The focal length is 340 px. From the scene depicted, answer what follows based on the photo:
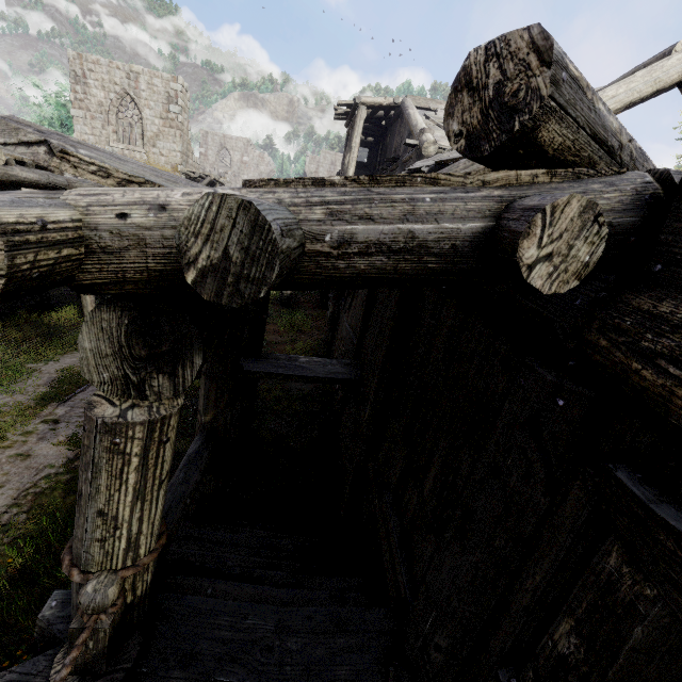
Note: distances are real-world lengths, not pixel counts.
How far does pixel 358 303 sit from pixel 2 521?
700 cm

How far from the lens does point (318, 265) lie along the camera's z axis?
1.35m

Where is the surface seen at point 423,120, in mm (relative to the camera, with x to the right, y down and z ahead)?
(3468, -9241, 14320)

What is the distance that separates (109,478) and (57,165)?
6.02ft

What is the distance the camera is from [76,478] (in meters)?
5.79

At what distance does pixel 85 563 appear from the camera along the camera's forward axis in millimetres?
1830

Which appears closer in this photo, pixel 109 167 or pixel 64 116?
pixel 109 167

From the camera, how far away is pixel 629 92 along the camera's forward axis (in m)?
5.47

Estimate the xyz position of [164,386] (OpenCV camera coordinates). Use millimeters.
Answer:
(-874, 225, 1690)

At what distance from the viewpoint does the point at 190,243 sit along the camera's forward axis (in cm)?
96

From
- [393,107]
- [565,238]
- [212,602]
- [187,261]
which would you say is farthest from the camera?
[393,107]

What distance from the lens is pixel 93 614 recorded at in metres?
1.79

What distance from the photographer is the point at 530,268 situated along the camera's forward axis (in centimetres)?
117

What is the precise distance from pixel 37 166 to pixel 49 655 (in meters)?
14.3

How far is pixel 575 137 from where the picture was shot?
1471 mm

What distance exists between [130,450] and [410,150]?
608 inches

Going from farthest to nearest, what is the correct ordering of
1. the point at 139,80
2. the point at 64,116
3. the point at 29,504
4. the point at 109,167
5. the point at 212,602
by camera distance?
1. the point at 64,116
2. the point at 139,80
3. the point at 29,504
4. the point at 212,602
5. the point at 109,167

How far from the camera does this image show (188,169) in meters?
22.8

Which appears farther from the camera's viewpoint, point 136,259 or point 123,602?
point 123,602

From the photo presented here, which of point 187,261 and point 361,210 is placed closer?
point 187,261

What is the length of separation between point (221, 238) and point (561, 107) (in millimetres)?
1347

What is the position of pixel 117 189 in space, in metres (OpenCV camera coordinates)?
(-0.91, -0.62, 1.38)

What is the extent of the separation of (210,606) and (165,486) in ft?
4.09
